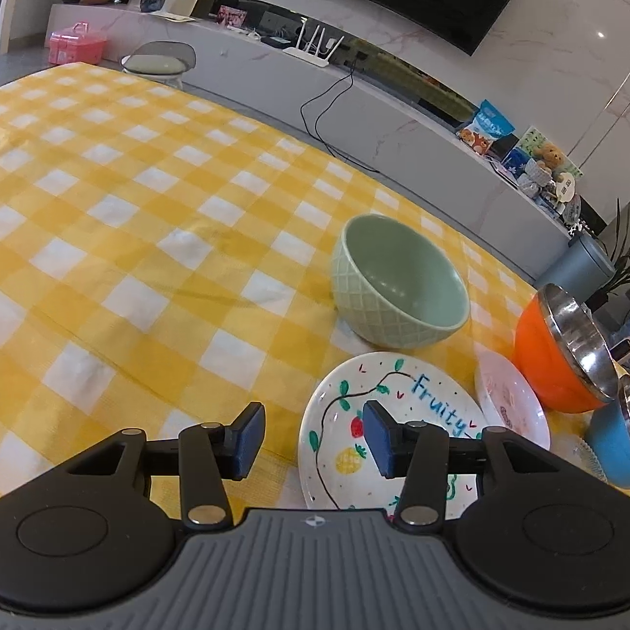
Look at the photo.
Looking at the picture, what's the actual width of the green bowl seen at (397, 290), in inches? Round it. About 3 inches, judging by the image.
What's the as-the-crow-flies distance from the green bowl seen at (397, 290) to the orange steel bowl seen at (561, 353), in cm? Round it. 14 centimetres
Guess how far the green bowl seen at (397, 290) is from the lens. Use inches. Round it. Depth: 10 inches.
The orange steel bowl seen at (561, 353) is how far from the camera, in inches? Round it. The orange steel bowl seen at (561, 353) sits about 9 inches away.
